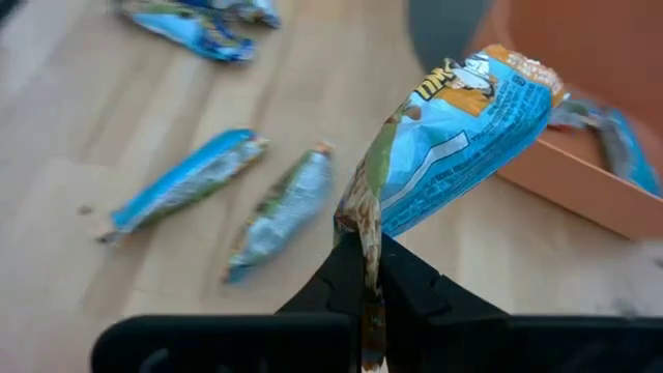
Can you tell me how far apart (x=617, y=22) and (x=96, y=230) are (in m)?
0.468

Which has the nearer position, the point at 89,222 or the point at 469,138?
the point at 469,138

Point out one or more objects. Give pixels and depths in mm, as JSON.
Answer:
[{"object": "bright blue granola bar", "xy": [455, 145], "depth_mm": 97}]

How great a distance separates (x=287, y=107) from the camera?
0.301 meters

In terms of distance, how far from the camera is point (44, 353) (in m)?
0.198

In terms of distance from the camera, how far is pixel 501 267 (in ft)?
0.911

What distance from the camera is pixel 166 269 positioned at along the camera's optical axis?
0.229 m

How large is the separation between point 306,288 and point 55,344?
223 mm

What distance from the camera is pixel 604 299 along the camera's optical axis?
284mm

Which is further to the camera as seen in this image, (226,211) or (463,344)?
(226,211)

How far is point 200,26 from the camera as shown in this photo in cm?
29.5

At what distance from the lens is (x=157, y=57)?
0.965 ft

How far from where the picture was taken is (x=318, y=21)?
1.152 ft

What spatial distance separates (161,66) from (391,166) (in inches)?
10.92

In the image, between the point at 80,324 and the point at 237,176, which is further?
the point at 237,176

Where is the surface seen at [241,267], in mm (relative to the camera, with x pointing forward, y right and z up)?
(215, -59, -50)

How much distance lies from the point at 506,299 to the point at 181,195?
0.856 feet

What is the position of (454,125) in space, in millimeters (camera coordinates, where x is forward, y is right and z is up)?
(98, 35, 19)
